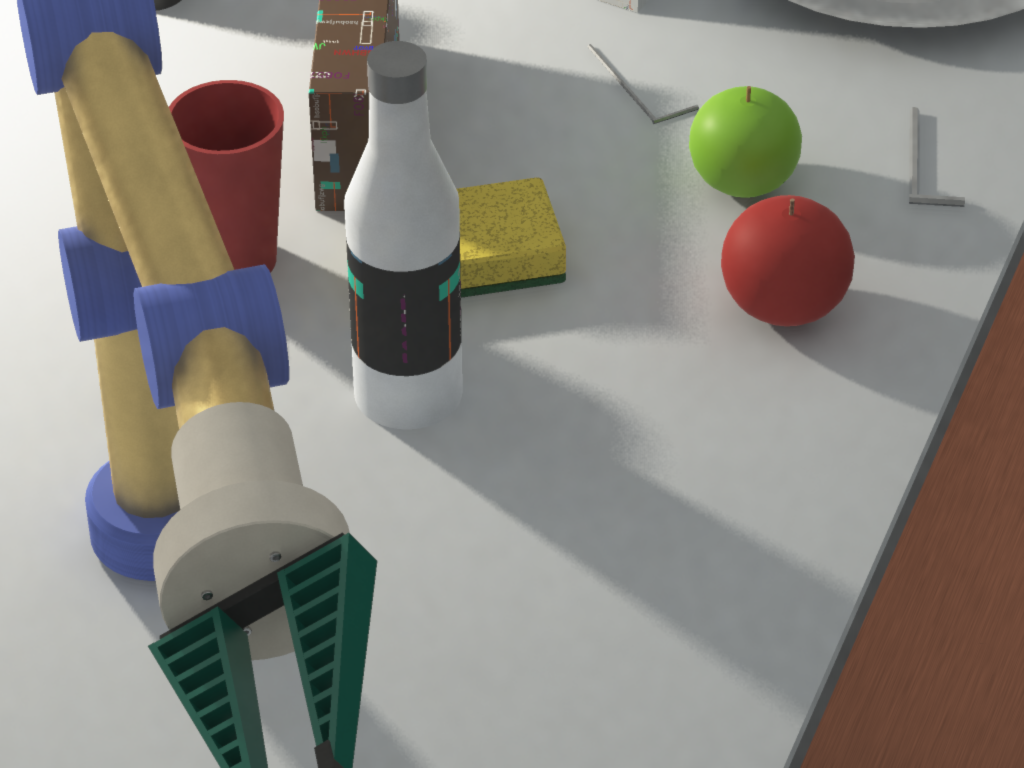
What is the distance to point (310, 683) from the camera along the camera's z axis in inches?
49.32

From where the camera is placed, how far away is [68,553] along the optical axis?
5.416 ft

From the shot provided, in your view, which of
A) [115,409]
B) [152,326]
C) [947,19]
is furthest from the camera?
[947,19]

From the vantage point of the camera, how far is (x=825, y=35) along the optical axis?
1.974 meters

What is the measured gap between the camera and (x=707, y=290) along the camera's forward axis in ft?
5.906

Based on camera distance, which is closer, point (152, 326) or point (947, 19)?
point (152, 326)

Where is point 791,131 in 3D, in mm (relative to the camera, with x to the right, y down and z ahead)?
(163, -147, 1829)

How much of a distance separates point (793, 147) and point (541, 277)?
0.169 metres

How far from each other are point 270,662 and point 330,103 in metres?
0.362

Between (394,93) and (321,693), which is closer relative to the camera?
(321,693)

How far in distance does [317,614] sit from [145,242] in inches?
9.24

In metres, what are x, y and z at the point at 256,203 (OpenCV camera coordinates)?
(-0.143, -0.101, 1.759)

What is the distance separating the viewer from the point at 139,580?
1.637 meters

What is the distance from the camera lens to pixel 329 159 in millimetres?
1824

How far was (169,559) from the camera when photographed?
4.245ft

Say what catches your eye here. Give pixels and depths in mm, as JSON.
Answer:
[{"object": "box", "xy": [343, 90], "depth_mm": 1791}, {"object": "cup", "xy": [236, 162], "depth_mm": 1729}]

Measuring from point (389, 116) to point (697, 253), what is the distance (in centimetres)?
29.6

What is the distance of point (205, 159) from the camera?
5.669 feet
